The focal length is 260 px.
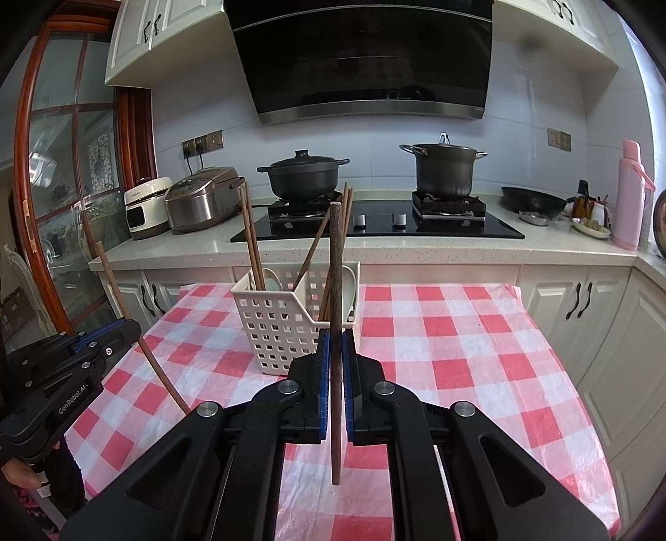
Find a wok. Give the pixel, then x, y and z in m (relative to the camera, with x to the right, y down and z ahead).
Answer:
(533, 199), at (0.757, -0.287, 0.734)

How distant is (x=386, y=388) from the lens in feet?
0.246

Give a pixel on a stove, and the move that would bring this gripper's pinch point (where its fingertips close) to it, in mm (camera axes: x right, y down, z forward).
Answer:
(374,220), offset (112, -189, 578)

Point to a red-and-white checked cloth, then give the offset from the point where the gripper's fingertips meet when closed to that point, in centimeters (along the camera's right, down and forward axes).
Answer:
(458,345), offset (20.0, 7.8, 24.5)

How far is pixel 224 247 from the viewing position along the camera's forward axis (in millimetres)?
625

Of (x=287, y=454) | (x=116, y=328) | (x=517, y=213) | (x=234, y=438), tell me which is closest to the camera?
(x=234, y=438)

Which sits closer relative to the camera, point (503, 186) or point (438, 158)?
point (438, 158)

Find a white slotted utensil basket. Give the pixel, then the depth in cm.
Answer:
(287, 328), 30.8 cm

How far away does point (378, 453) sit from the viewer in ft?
0.761

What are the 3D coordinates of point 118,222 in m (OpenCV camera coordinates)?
(-1.302, -0.320, 1.116)

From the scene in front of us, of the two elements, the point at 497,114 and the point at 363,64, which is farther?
the point at 497,114

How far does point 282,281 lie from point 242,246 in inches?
12.19

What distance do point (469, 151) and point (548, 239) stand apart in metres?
0.344

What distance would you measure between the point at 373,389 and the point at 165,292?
86.8 centimetres

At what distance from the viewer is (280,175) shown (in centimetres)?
72.7

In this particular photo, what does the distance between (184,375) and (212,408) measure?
0.377 meters

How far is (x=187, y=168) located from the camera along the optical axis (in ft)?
3.636

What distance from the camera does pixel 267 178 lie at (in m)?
1.095

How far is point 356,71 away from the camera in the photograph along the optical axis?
2.287 feet

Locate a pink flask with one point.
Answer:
(630, 195)

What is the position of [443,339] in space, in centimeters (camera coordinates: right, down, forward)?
(18.2, 10.8, 39.4)

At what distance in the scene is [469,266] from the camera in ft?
1.746
